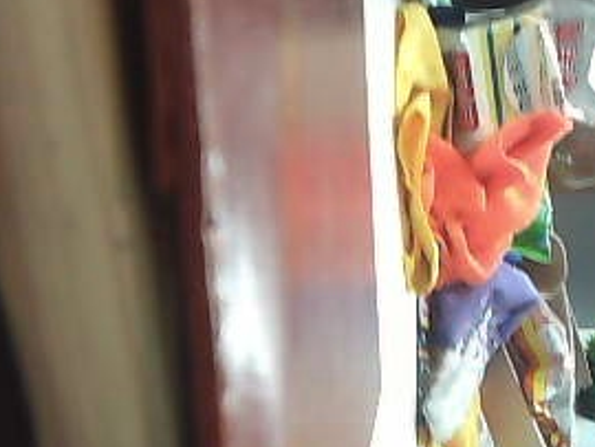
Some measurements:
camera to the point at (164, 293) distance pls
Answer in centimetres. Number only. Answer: 6.3
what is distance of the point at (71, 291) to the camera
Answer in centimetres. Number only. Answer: 6.1
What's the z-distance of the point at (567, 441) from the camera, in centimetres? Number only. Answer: 109.2
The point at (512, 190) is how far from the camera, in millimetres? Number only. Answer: 949
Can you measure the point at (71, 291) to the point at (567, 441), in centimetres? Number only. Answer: 110.3
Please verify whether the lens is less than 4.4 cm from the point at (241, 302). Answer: No.
